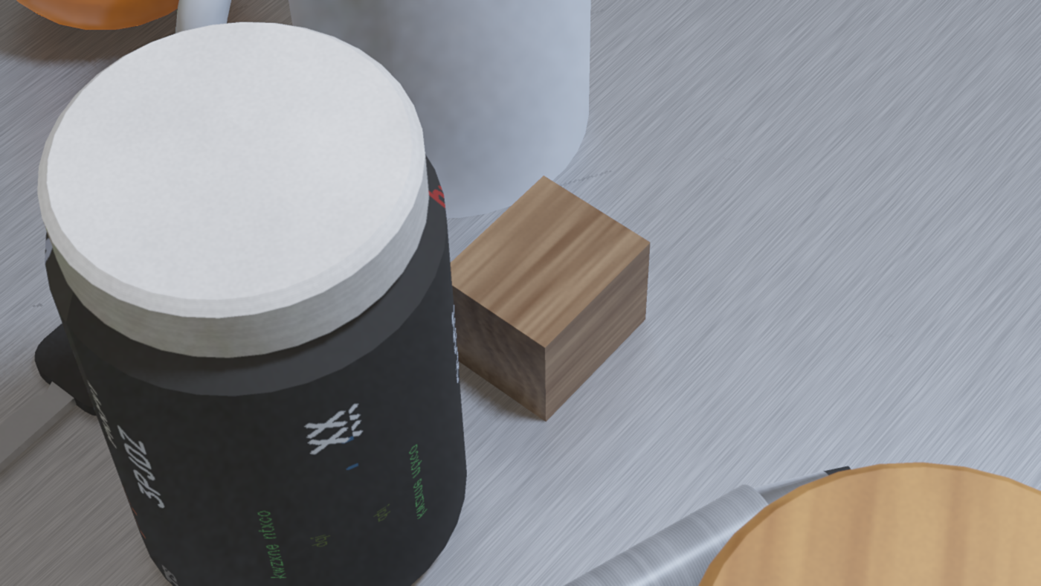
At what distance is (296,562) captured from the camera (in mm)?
351

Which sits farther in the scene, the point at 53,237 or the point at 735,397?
the point at 735,397

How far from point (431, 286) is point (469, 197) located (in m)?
0.121

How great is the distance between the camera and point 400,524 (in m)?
0.358

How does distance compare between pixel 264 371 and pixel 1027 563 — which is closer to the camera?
pixel 1027 563

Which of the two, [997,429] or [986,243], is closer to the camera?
[997,429]

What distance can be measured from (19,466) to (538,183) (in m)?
0.129

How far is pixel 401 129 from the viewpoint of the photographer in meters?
0.312

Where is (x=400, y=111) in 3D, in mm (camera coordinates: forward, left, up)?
(314, 20, 31)

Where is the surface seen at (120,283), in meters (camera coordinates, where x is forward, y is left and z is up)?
(0.294, 0.063, 0.001)

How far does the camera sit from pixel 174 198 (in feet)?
0.997

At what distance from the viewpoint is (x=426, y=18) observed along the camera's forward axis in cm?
38.9

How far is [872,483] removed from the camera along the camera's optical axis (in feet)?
0.820

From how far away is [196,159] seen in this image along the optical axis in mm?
309

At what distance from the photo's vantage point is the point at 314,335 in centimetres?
30.2

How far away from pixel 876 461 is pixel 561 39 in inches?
4.53

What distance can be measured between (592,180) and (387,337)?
148 millimetres
